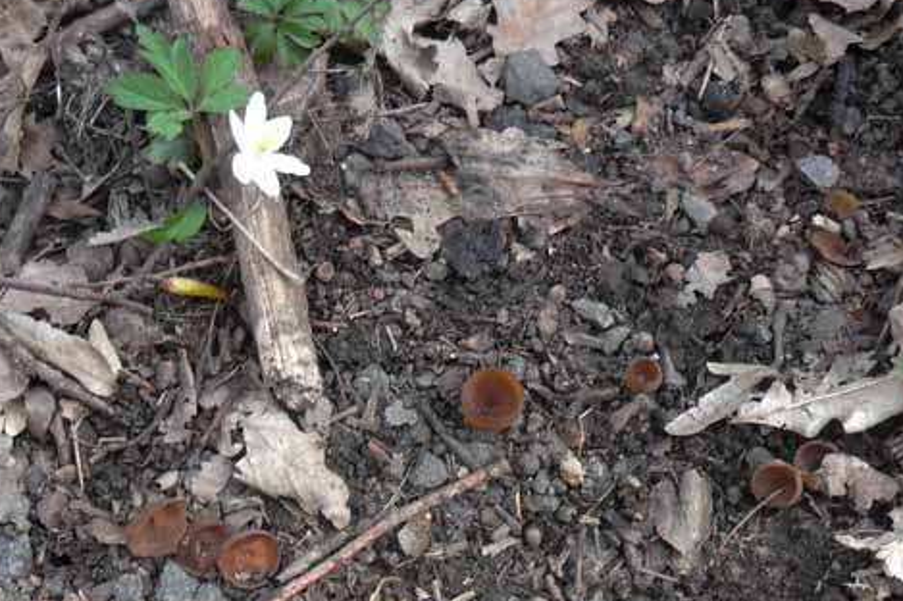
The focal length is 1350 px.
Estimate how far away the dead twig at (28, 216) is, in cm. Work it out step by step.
Opposite edges: (47, 170), (4, 274)
Actual size: about 5.0 cm
Size in the image = sqrt((47 - 4)^2 + (274 - 170)^2) = 113 px
Depth = focal length * actual size / size in the image = 1350 * 5.0 / 113 = 59.7 cm
